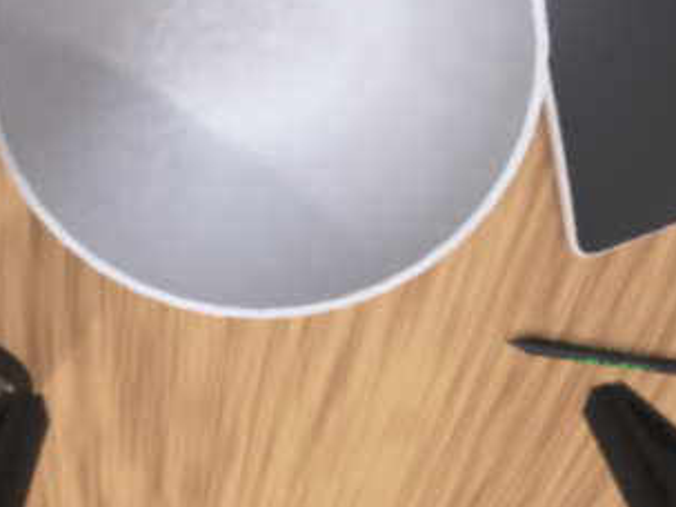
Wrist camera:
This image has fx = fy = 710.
[INFO] estimated depth of the bowl at pixel column 263, row 47: 203 mm.
[INFO] the phone at pixel column 625, row 36 depth (from camera): 208 mm.
[INFO] far object the spot at column 32, row 32 vs the pen at pixel column 617, row 359: The pen at pixel column 617, row 359.
